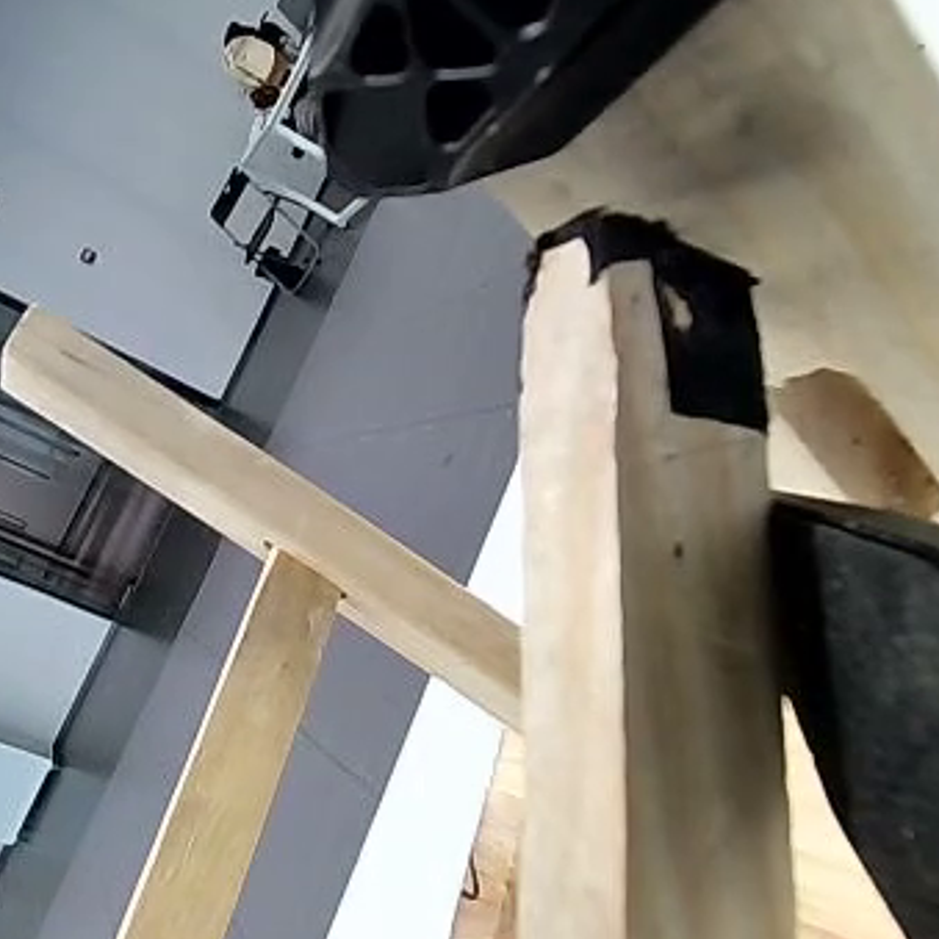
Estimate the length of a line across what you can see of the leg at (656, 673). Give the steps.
Actual size ≈ 2.2 cm
Edge pixels: (524, 682), (770, 667)
Size in pixels = √((770 - 524)² + (682 - 667)²) = 246 px
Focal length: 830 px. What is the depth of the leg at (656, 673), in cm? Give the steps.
Depth = focal length · actual size / size in pixels = 830 · 2.2 / 246 = 7.4 cm
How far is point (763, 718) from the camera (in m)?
0.07
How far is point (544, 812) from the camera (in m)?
0.07
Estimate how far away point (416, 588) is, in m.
0.23
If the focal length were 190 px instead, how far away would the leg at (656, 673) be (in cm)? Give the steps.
Depth = focal length · actual size / size in pixels = 190 · 2.2 / 246 = 1.7 cm
